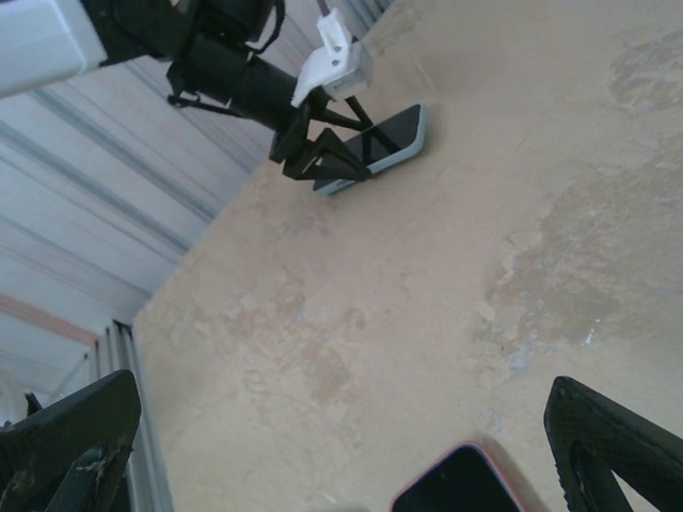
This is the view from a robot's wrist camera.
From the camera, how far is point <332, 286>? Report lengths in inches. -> That's 16.6 in.
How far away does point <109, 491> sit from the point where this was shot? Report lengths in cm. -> It's roughly 8.5 cm from the lens.
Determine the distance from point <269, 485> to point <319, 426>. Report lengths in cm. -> It's about 6.4 cm.
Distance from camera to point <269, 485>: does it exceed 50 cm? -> no
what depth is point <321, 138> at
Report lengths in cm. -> It's 39.5 cm away.
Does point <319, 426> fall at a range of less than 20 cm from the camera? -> no
